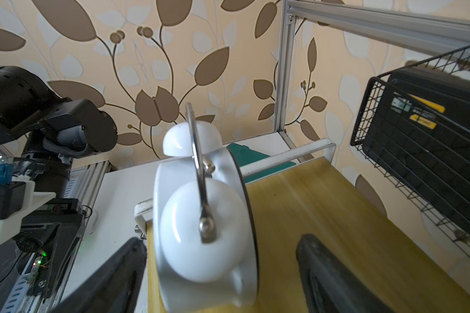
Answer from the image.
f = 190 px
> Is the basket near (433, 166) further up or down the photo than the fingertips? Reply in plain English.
In the photo, the basket near (433, 166) appears further up.
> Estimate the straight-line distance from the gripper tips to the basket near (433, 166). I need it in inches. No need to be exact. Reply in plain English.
The gap from the gripper tips to the basket near (433, 166) is around 8 inches.
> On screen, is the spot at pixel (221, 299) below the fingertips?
Yes.
